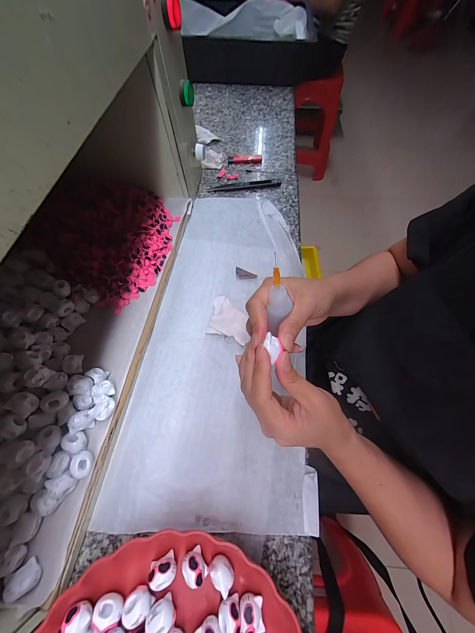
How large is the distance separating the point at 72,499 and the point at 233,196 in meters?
0.540

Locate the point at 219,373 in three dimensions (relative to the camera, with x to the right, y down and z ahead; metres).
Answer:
(-0.025, 0.079, 0.310)

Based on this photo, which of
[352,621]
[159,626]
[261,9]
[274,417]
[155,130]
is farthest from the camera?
[261,9]

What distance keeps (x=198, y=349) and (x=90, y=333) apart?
0.158 metres

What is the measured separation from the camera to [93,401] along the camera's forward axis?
0.897ft

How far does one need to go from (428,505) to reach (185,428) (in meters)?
0.266

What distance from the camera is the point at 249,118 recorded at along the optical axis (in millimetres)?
665

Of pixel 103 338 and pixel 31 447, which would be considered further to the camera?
pixel 103 338

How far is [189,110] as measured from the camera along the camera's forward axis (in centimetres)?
37.2

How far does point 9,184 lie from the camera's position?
12.7cm

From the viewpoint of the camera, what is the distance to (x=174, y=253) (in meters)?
0.379

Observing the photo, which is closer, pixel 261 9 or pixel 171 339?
pixel 171 339

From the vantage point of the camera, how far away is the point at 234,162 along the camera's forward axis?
1.755 ft

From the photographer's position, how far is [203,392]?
0.981 feet

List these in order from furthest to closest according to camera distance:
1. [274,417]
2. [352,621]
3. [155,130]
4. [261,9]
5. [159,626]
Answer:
[261,9] → [352,621] → [155,130] → [159,626] → [274,417]

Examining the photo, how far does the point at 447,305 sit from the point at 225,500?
30.1 cm

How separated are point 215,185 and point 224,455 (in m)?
0.510

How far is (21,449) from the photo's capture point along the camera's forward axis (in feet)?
0.750

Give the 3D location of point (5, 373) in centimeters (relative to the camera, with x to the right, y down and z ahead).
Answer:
(-26.1, 6.4, 25.2)

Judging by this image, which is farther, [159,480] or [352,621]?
[352,621]

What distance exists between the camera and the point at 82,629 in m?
0.198

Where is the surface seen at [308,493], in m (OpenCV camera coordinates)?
(0.082, 0.204, 0.256)

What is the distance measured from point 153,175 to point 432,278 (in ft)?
1.427
